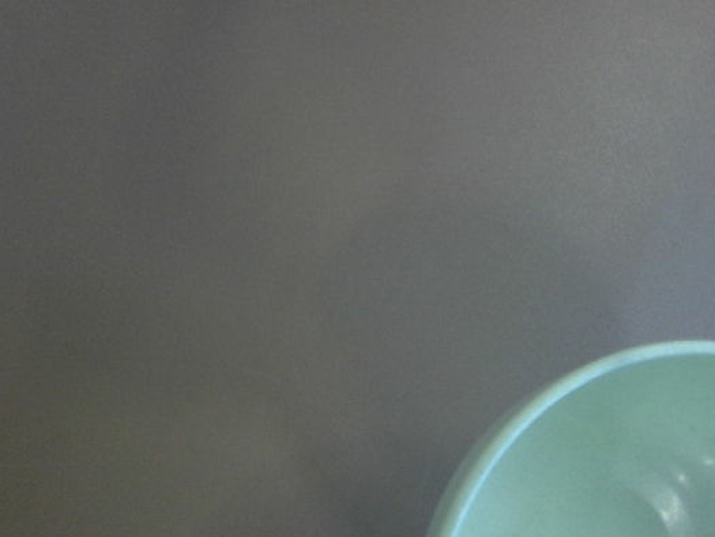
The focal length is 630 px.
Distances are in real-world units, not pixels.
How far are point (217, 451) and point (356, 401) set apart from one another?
0.174 ft

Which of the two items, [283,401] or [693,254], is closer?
[283,401]

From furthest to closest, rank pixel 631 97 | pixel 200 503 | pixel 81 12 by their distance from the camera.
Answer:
pixel 631 97 > pixel 81 12 > pixel 200 503

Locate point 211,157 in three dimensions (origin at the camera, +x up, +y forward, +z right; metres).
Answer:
(0.043, 0.246, -0.056)

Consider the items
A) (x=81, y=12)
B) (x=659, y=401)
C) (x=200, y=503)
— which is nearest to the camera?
(x=659, y=401)

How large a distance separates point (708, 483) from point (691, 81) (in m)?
0.178

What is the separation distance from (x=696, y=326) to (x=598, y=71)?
0.384 feet

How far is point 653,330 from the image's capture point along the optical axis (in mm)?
258

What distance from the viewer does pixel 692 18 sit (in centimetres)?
28.7

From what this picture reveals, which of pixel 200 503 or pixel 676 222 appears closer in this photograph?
pixel 200 503

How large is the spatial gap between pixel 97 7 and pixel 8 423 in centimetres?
15.9

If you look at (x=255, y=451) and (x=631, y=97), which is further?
(x=631, y=97)

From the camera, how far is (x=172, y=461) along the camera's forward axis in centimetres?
22.4

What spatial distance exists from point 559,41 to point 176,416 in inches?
8.68

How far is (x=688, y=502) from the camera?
0.201 meters

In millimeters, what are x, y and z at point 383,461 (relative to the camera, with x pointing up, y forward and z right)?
(-71, 234, 10)

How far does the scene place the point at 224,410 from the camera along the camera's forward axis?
23.0 centimetres

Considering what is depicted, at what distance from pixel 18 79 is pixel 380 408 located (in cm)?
18.4

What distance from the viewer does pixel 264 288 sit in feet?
0.786

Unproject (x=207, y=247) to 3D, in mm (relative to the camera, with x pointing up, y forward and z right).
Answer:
(8, 239, -56)

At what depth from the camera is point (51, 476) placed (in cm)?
21.8

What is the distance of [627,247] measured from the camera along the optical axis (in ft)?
0.863

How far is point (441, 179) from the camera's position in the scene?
0.257 meters
